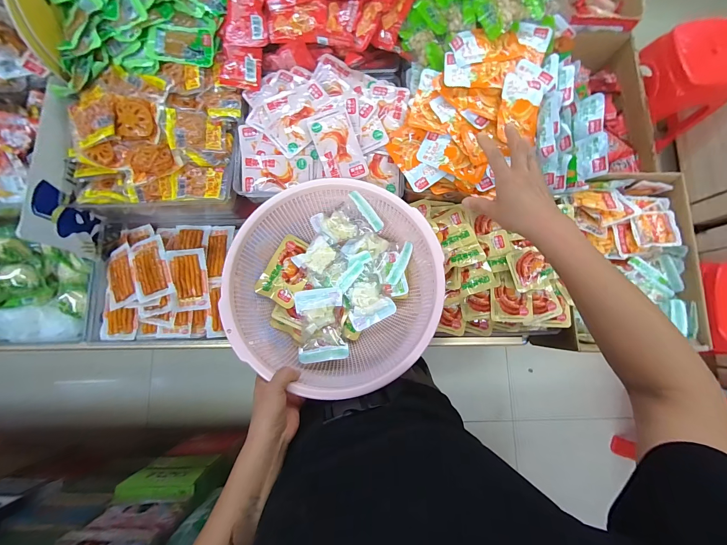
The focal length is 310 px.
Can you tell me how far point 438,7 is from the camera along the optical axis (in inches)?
20.67

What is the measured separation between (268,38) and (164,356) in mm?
1442

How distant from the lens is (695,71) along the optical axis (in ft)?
3.68

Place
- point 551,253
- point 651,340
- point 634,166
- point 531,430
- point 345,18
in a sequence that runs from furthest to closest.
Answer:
point 531,430
point 634,166
point 345,18
point 551,253
point 651,340

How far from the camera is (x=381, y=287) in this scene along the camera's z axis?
1.677ft

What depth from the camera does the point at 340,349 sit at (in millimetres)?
484

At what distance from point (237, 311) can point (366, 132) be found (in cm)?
37.6

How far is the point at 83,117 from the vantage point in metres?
0.53

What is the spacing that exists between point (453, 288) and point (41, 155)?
2.456 ft

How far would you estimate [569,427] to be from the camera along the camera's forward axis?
1.31 metres

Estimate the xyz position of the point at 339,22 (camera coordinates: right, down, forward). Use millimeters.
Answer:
(-41, -429, 524)

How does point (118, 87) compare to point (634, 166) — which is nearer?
point (118, 87)

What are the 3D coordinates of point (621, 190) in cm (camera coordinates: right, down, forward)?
(53.9, -17.2, 63.8)

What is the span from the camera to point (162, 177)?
0.54 m

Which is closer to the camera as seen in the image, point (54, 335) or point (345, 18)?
point (345, 18)

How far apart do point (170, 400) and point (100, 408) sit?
28.3cm

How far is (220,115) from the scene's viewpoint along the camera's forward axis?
1.810 ft

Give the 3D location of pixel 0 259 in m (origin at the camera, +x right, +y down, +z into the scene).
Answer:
(-0.741, -0.026, 0.623)

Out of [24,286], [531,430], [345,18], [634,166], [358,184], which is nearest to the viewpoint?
[358,184]

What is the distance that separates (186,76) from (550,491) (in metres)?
1.90

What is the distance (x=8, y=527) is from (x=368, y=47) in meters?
1.51

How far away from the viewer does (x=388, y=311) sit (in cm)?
50.4

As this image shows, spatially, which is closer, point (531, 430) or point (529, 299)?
point (529, 299)
